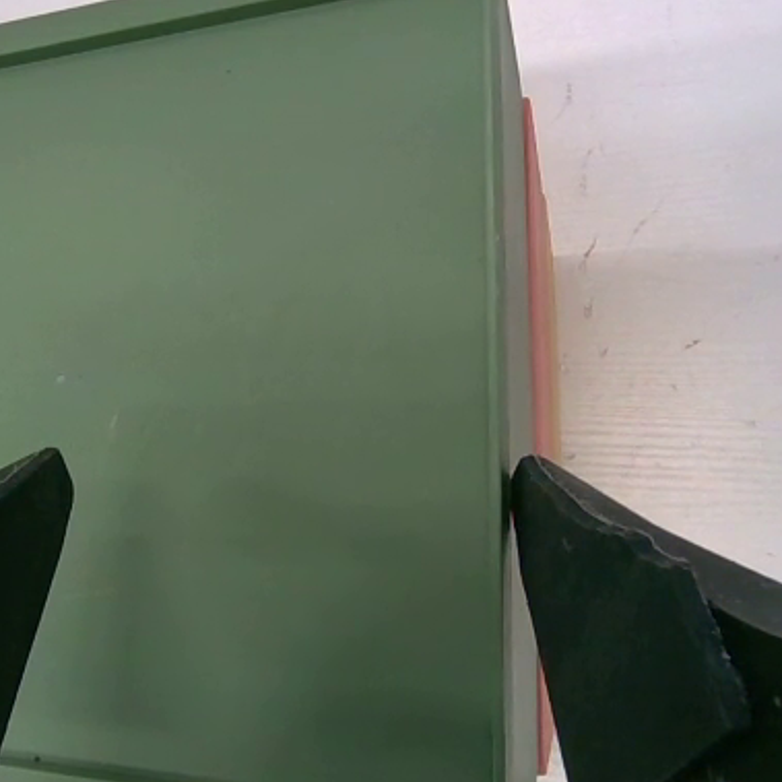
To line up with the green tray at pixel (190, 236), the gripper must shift left.
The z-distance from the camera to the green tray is 17.4 centimetres.
